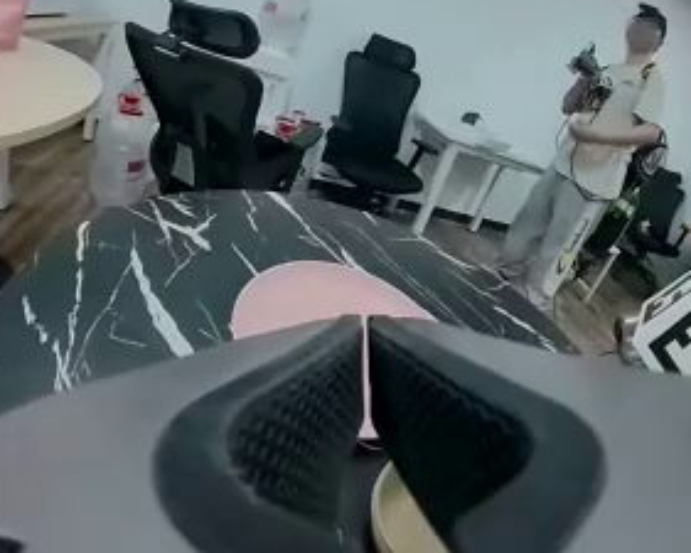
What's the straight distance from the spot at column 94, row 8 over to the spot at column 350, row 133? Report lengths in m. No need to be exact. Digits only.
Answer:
1.7
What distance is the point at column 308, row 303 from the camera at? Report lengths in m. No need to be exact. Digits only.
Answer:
0.5
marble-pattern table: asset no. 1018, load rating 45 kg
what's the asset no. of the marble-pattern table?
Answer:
asset no. 1018
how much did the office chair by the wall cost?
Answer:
Can't tell the price of the chair from a photo.
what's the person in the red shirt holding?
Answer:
shirt is pale, not red; looks like camera-type gear with cables
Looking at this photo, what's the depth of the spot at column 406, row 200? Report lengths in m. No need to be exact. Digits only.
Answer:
2.6
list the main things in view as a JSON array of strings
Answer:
["gripper jaws", "dark marble-pattern table", "pink flat item", "beige round-edged object", "office chairs", "white desk", "round light wood table", "clear plastic water jug", "person with cables", "black and white marker board"]
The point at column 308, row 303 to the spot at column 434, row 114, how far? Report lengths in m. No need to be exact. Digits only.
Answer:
2.1
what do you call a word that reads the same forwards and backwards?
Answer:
It's called a palindrome.
